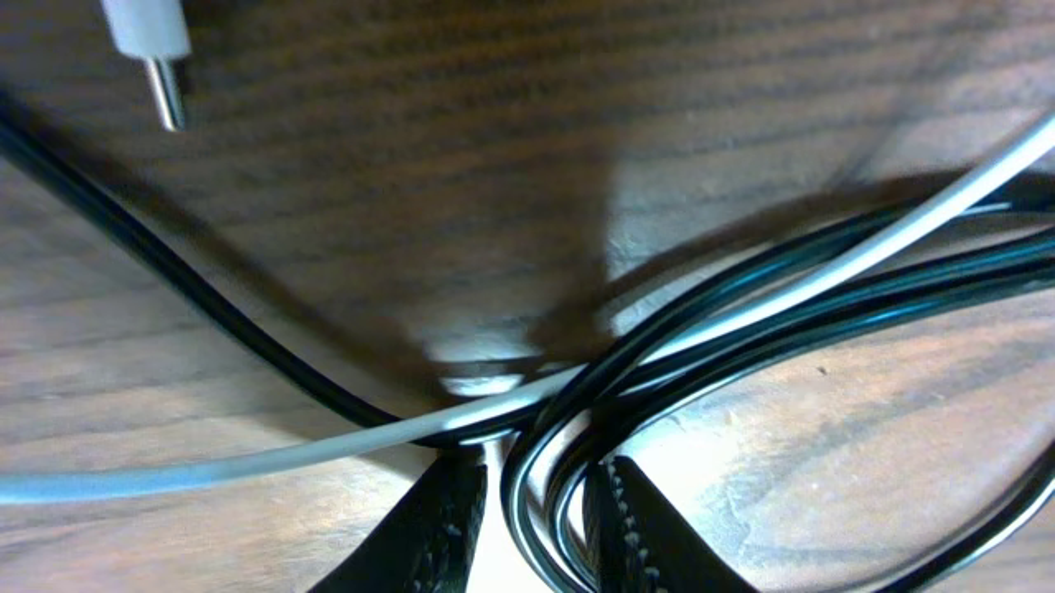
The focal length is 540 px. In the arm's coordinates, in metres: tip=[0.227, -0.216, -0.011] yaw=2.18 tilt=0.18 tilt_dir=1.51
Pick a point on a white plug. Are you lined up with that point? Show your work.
White plug: at (145, 51)
Going straight down, the gripper lands at: (526, 486)
Error right in the image ≈ -0.036 m
Error up in the image ≈ 0.072 m
Image right, in the arm's axes = (cos(yaw), sin(yaw)) = (cos(2.18), sin(2.18)) = (-0.572, 0.820)
Image up, in the arm's axes = (-sin(yaw), cos(yaw)) = (-0.820, -0.572)
Move = error right * image right + error up * image up = -0.036 * (-0.572, 0.820) + 0.072 * (-0.820, -0.572) = (-0.038, -0.071) m
Goal = tip + move = (0.227, -0.216) + (-0.038, -0.071) = (0.189, -0.287) m
Length of the move = sqrt((-0.038)^2 + (-0.071)^2) = 0.081 m
Lined up (within 0.02 m)? 0.081 >= 0.02, so no
